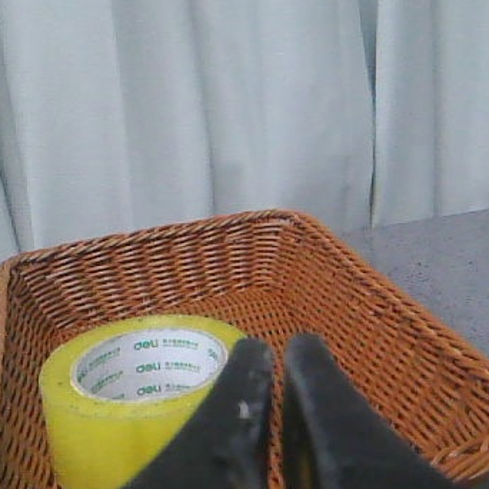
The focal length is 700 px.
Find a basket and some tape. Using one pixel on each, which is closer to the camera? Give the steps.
Basket: at (263, 270), depth ≈ 56.7 cm
Tape: at (120, 388), depth ≈ 38.4 cm
Compare the depths: 38.4 < 56.7
Closer: tape
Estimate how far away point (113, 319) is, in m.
0.532
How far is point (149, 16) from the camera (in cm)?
61.3
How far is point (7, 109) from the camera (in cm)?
61.4
